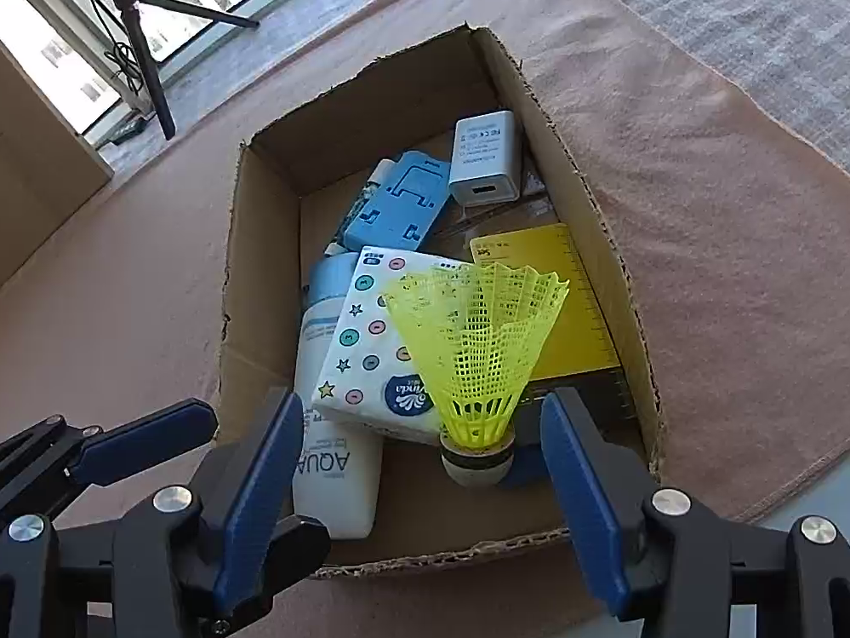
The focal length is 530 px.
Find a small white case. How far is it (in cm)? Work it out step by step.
Location: (485, 165)
Edges: (452, 158), (519, 158)
Apparent span = 519 − 452 = 67 px
Actual span ≈ 3.5 cm
Depth = focal length × actual span / apparent span = 530 × 3.5 / 67 = 27.7 cm
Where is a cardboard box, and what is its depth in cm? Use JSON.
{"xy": [305, 165], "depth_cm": 33.4}
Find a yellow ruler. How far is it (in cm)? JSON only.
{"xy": [579, 346], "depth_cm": 20.2}
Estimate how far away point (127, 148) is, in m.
0.599
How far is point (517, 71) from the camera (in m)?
0.239
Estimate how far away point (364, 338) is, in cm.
20.4
